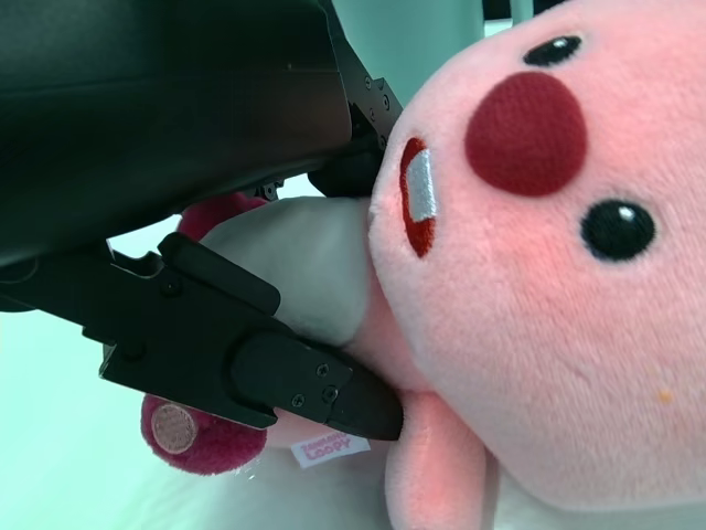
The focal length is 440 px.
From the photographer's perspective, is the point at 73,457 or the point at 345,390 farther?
the point at 73,457

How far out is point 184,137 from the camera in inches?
2.56

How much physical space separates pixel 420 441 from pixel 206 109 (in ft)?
0.285

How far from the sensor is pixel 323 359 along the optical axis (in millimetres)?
94

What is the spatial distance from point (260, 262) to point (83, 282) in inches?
1.38

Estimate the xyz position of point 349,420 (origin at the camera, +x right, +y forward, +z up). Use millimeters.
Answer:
(-2, 100, -36)

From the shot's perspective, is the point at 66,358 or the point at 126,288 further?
the point at 66,358

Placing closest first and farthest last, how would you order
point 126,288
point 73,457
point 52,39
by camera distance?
point 52,39 < point 126,288 < point 73,457

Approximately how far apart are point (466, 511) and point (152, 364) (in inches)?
3.12

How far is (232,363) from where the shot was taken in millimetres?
84

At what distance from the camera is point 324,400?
96 mm

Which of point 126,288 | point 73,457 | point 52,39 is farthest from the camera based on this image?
point 73,457

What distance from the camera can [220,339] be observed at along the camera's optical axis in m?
0.084

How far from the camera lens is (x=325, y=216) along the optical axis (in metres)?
0.102

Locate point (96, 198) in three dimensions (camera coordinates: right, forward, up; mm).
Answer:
(-37, 61, 9)

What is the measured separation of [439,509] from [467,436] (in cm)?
1.8

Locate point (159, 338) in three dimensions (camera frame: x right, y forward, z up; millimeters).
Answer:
(-36, 77, -13)

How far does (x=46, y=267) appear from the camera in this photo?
0.067 meters

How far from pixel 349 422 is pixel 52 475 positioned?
0.458ft

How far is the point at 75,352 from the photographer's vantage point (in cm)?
21.4

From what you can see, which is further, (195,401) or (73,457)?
(73,457)

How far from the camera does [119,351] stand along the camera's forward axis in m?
0.074
